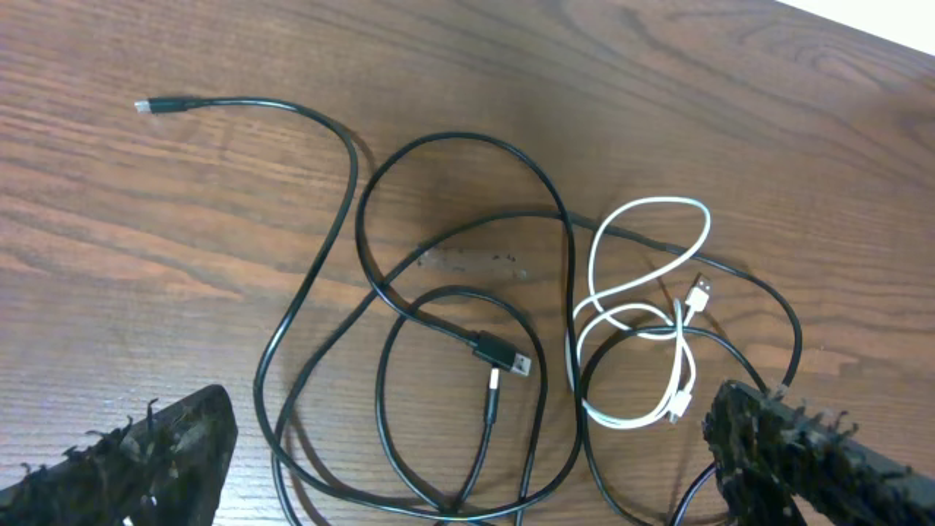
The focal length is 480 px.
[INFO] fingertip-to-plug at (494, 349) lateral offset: right 2cm
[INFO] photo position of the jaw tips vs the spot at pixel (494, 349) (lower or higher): lower
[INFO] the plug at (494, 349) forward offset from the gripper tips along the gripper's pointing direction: 19cm
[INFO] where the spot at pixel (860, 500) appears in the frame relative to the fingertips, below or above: below
